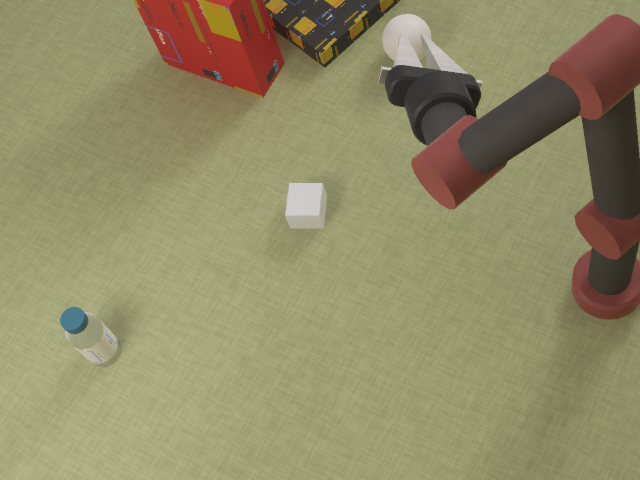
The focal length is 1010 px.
What's the as-the-crow-flies distance from the ball seen at (412, 31) to the block seen at (306, 205)? No need to be exact.
0.3 meters.
What's the as-the-crow-flies distance from the bottle seen at (90, 337) to the point at (115, 1)? No need to be exact.
0.6 meters.
What's the as-the-crow-flies distance from the point at (183, 34) to the point at (55, 52)? No need to be exact.
0.3 meters.
What's the as-the-crow-flies distance from the point at (413, 363) to the point at (409, 168)? No need to be exact.
0.3 meters.
What's the as-the-crow-flies distance from the point at (251, 69) to the point at (628, 250)? No need to be exact.
0.6 meters.
Find the distance between the bottle seen at (90, 337) and the camera. No need to be exact.
1.2 meters.
Tell me whether the point at (115, 1) is closer to the camera than the ball seen at (412, 31). (Y/N)
N.
Which would the camera see as farther away: the point at (628, 250) or the block seen at (306, 205)?
The block seen at (306, 205).
